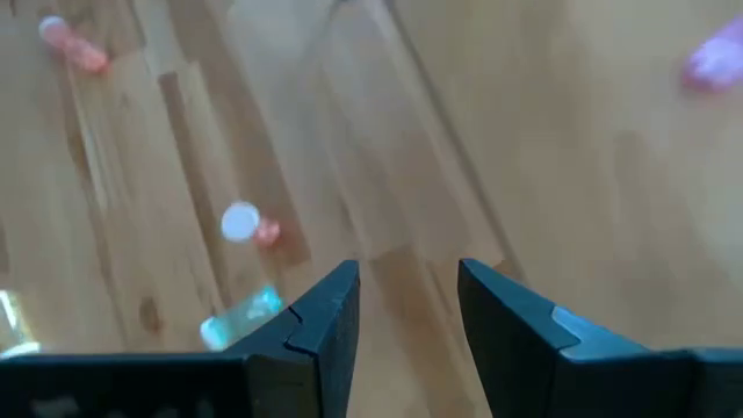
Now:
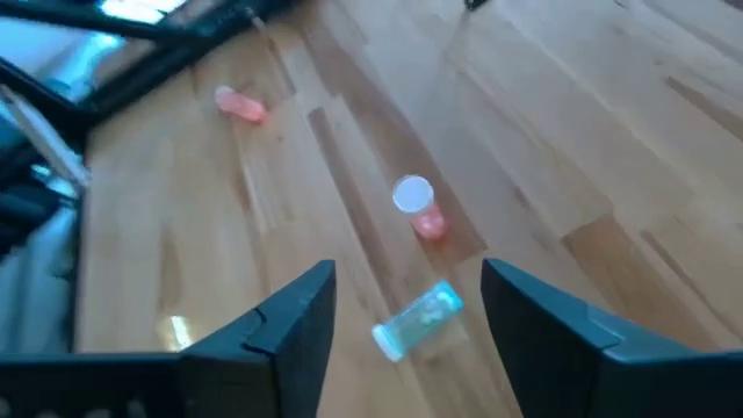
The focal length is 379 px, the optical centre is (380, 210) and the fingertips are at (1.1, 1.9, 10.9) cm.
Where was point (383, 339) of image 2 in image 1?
[211, 331]
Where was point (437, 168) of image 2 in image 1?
[280, 169]
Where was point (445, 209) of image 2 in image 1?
[282, 215]
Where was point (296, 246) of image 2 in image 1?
[138, 229]
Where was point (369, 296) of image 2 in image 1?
[206, 287]
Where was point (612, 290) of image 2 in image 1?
[398, 312]
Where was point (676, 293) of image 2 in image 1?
[438, 317]
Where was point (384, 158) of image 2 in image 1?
[234, 149]
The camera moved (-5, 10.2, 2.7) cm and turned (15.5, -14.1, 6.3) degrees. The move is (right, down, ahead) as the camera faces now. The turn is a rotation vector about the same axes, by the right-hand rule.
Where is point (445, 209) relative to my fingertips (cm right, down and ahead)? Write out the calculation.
Match in image 1: (282, 215)
Lens distortion: small
With the camera's turn undone = (282, 215) rotated by (-15.5, 14.1, -6.3) degrees = (383, 325)
Shift in y = 325 − 209 = 116 px
Pixels from centre = 325 − 210 = 115 px
Depth = (focal length × move down − pixels from centre × move ahead) / shift = (379 × 10.2 − 115 × 2.7) / 116 = (3865.8 − 310.5) / 116 = 3555.3 / 116 = 30.6 cm
Right of the camera = (x − centre x) × depth / focal length = (445 − 380) × 30.6 / 379 = 5.2 cm
Down from the camera = (y − centre y) × depth / focal length = (209 − 210) × 30.6 / 379 = -0.1 cm
From the fingertips = (right, down, depth) − fingertips = (5.2, -0.1, 30.6) − (1.1, 1.9, 10.9) = (4.1, -2.0, 19.7) cm
Between the fingers? no
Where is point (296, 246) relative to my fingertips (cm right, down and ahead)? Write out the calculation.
Match in image 1: (138, 229)
Lens distortion: small
With the camera's turn undone = (138, 229) rotated by (-15.5, 14.1, -6.3) degrees = (253, 348)
Shift in y = 348 − 246 = 102 px
Pixels from centre = 348 − 210 = 138 px
Depth = (focal length × move down − pixels from centre × move ahead) / shift = (379 × 10.2 − 138 × 2.7) / 102 = (3865.8 − 372.6) / 102 = 3493.2 / 102 = 34.2 cm
Right of the camera = (x − centre x) × depth / focal length = (296 − 380) × 34.2 / 379 = -7.6 cm
Down from the camera = (y − centre y) × depth / focal length = (246 − 210) × 34.2 / 379 = 3.2 cm
From the fingertips = (right, down, depth) − fingertips = (-7.6, 3.2, 34.2) − (1.1, 1.9, 10.9) = (-8.7, 1.3, 23.3) cm
Between the fingers? no
